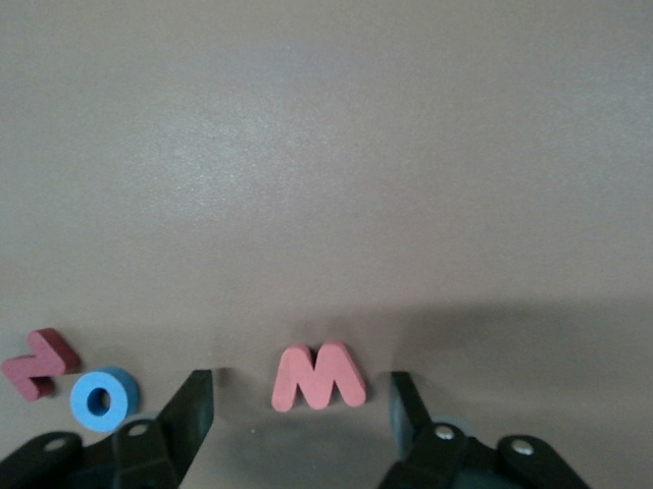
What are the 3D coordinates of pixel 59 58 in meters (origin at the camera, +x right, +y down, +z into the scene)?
(-0.117, -0.082, 0.170)

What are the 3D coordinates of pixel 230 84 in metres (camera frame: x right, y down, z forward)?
(-0.040, -0.066, 0.160)

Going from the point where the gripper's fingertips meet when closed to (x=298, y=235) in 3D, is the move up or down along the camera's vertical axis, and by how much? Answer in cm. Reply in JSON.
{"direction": "up", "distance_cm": 6.4}

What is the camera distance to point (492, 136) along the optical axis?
0.15 m

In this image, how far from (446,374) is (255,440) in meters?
0.08

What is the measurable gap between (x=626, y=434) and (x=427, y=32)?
16.6 cm

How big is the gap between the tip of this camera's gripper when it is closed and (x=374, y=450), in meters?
0.04

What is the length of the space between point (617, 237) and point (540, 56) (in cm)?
7.3

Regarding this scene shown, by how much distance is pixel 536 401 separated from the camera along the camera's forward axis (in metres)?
0.14

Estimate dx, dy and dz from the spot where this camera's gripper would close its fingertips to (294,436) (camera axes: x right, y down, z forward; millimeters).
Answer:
(-3, 16, -7)

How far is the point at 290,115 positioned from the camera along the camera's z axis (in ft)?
0.52

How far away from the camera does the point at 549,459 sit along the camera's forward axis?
0.321 feet

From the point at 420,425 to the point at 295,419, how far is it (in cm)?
6.0

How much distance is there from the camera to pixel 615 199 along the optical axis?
142 mm

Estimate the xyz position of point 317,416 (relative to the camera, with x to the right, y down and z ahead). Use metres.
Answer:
(-0.004, 0.067, 0.156)

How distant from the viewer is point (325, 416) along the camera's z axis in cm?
15.5

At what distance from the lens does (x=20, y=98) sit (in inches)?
6.78

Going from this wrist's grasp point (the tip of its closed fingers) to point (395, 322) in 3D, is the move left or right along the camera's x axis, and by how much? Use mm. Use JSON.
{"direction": "right", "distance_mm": 36}

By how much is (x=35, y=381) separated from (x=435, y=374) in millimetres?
165

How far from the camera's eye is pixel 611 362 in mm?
142

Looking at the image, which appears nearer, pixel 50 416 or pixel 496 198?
pixel 496 198

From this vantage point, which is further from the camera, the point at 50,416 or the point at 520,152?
the point at 50,416

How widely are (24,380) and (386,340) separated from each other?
0.496 feet

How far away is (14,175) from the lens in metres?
0.17
